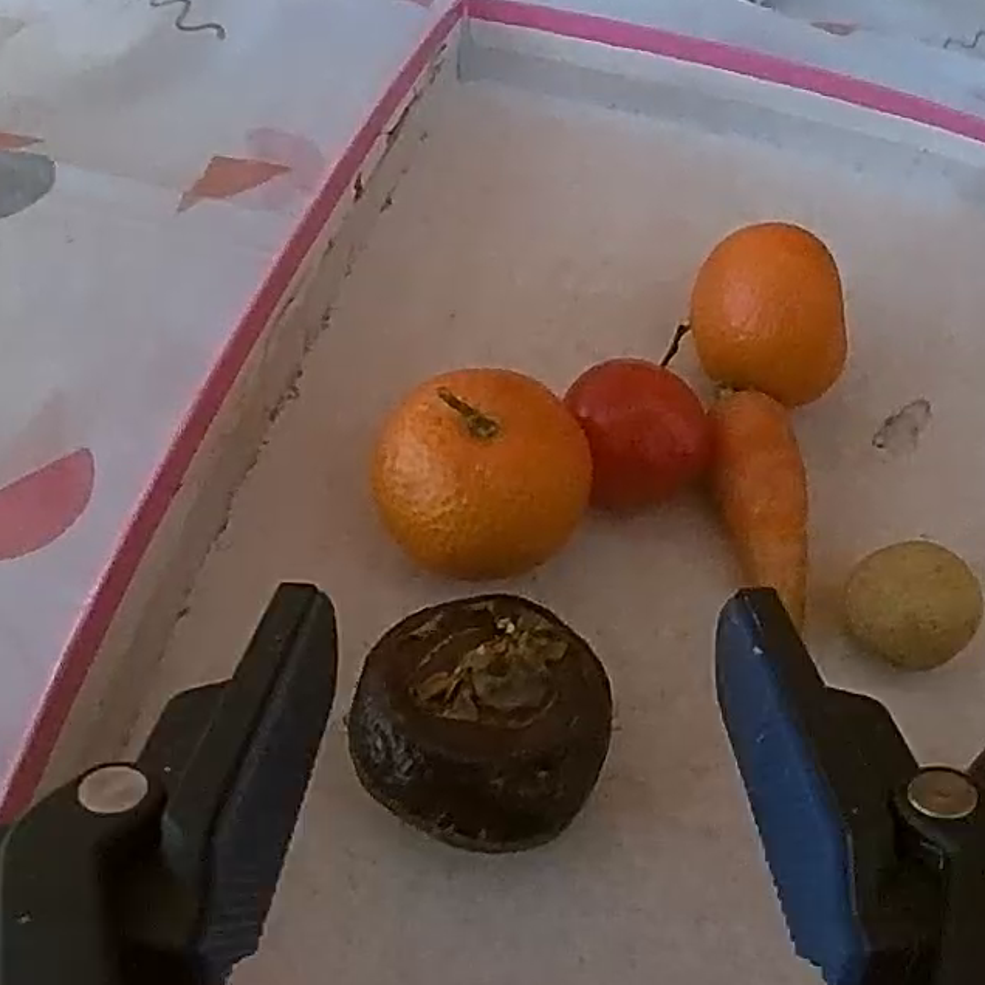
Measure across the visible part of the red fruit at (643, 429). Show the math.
Physical size ≈ 2.9 cm
Endpoints: (625, 360), (663, 505)
Apparent size = sqrt((663 - 625)^2 + (505 - 360)^2) = 150 px
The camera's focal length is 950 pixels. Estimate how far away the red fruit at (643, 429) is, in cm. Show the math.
Depth = focal length * physical size / apparent size = 950 * 2.9 / 150 = 18.4 cm
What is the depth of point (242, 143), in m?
0.265
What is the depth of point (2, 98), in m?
0.274
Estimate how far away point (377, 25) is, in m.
0.307
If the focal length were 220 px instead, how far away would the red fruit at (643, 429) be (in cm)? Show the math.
Depth = focal length * physical size / apparent size = 220 * 2.9 / 150 = 4.3 cm
